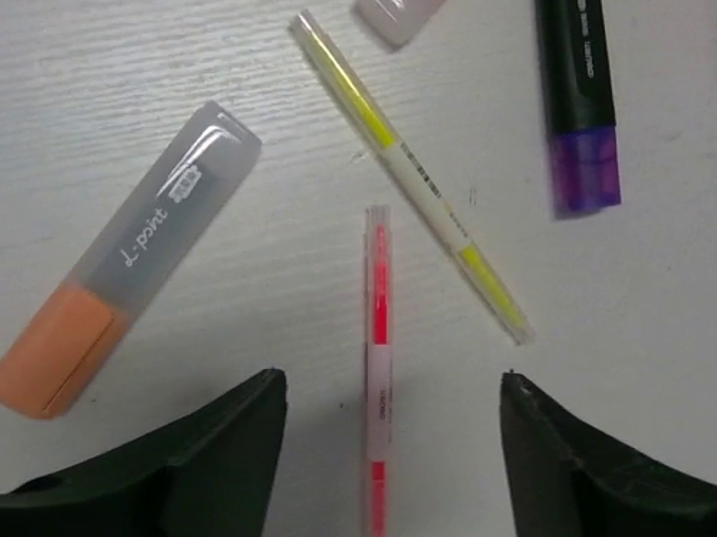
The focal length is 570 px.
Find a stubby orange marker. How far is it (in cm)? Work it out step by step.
Location: (81, 323)
Edges: (14, 410), (237, 120)
Size in the image = √((237 − 14)² + (410 − 120)²) = 366 px
Physical size ≈ 11.6 cm
Distance = focal length × physical size ÷ size in the image = 570 × 11.6 ÷ 366 = 18.1 cm
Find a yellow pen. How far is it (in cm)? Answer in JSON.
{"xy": [342, 82], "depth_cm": 19.8}
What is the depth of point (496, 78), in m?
0.221
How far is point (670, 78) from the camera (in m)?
0.247
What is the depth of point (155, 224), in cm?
18.3
